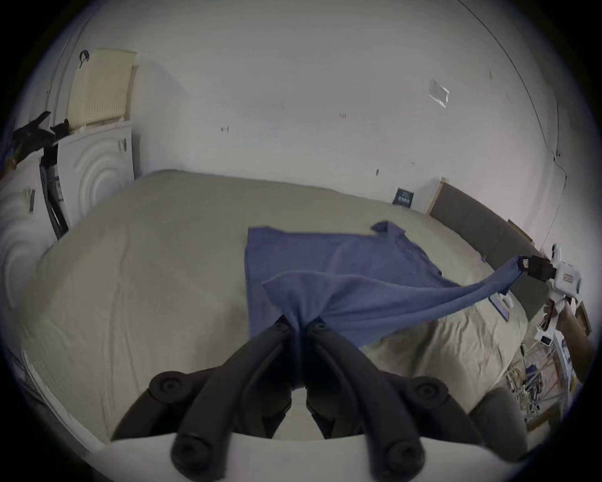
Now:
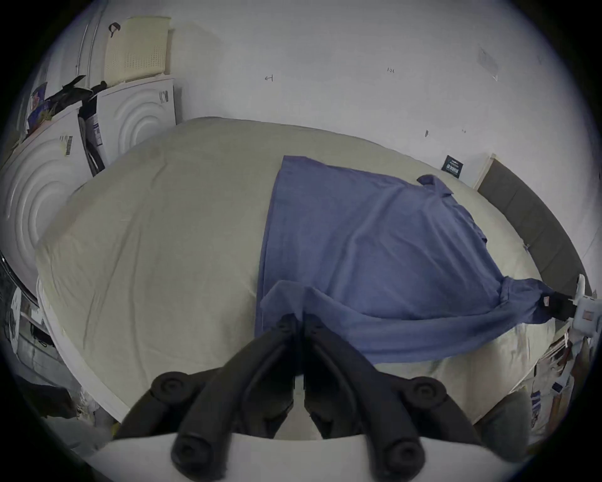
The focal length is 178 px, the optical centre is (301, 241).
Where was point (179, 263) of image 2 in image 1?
[175, 366]
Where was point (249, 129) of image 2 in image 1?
[207, 189]
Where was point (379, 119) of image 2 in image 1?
[332, 165]
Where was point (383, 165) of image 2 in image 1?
[339, 219]
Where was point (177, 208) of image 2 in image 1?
[154, 305]
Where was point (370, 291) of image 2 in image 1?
hidden
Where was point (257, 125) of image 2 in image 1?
[215, 183]
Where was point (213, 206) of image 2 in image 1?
[188, 303]
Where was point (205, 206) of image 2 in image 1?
[181, 303]
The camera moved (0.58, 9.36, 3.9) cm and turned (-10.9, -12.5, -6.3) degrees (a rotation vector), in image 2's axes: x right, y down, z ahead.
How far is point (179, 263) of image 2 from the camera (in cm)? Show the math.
Same point in image 1: (175, 366)
Lens distortion: too large to triangulate
Depth by eye ≈ 19.6 cm
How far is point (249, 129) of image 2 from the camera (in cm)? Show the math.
Same point in image 1: (207, 189)
Lens distortion: too large to triangulate
Depth by eye ≈ 64.4 cm
